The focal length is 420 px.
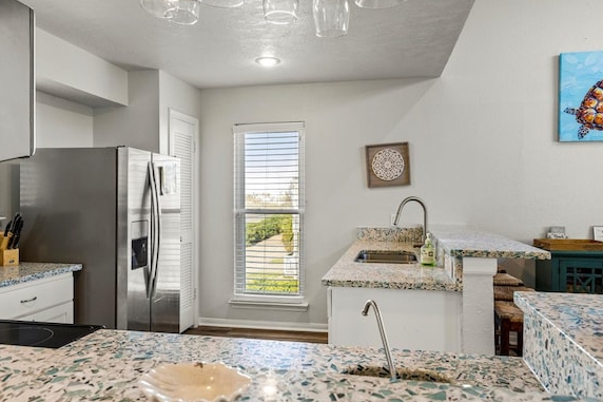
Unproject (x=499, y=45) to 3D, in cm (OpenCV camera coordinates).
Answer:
(178, -140, 379)

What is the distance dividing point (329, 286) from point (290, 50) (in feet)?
6.05

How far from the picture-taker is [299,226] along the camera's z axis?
13.5ft

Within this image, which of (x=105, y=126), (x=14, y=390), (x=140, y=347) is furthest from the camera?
(x=105, y=126)

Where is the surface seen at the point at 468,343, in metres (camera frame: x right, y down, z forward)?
(0.76, 0.65, 1.93)

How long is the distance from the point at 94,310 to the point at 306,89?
2.69 meters

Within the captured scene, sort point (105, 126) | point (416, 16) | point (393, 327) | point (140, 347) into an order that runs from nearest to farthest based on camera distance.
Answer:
1. point (140, 347)
2. point (393, 327)
3. point (416, 16)
4. point (105, 126)

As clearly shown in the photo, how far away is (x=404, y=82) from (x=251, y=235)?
2.10 meters

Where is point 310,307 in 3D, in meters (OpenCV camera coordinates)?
(0.09, 1.04, 4.09)

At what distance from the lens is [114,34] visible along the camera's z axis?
273 cm

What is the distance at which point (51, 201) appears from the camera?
269 centimetres

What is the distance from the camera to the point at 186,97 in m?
3.97

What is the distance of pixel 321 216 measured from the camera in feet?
13.4

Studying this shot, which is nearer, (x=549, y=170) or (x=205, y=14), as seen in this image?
(x=205, y=14)

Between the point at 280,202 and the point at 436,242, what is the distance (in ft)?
6.06

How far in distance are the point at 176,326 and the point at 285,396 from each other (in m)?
2.97

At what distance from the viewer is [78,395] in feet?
2.10

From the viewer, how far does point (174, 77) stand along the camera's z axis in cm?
374

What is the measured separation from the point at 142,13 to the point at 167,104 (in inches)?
49.7

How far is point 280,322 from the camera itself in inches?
164

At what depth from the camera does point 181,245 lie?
397 cm

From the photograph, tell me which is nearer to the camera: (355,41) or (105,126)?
(355,41)

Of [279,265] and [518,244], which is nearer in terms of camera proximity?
[518,244]
